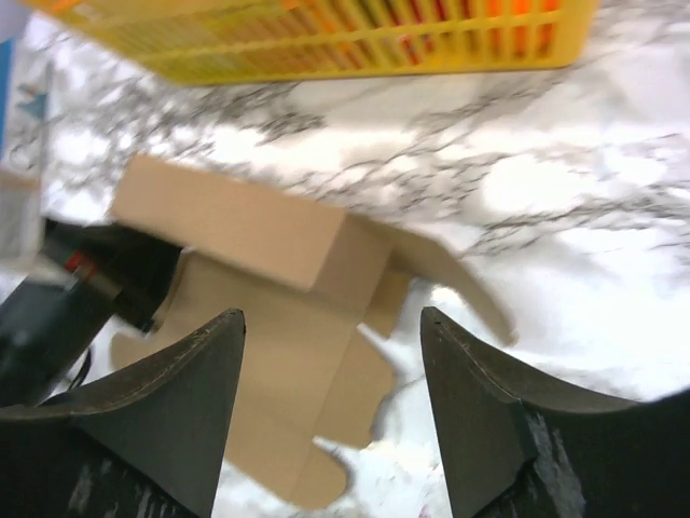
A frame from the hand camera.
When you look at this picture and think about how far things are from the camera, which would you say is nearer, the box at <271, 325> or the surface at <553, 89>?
The surface at <553, 89>.
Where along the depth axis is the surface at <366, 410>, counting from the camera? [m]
0.30 m.
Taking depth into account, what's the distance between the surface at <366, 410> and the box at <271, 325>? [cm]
10 cm.
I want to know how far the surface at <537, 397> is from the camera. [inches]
3 in.
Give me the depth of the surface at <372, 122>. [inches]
13 in.
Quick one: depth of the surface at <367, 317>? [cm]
31 cm.
